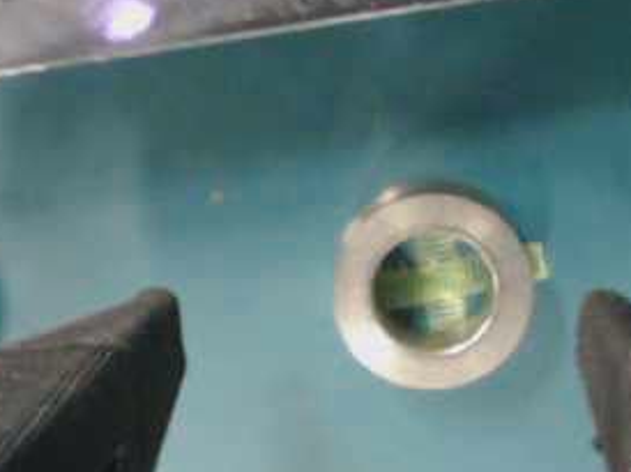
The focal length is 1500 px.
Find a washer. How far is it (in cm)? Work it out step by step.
Pixel: (424, 210)
Endpoints: (434, 185), (434, 387)
Size in pixels = 387 − 185 = 202 px
Actual size ≈ 2.6 cm
Distance = focal length × actual size ÷ size in pixels = 1500 × 2.6 ÷ 202 = 19.3 cm
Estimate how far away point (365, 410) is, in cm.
19.6
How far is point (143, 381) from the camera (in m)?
0.142
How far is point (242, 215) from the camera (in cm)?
19.0
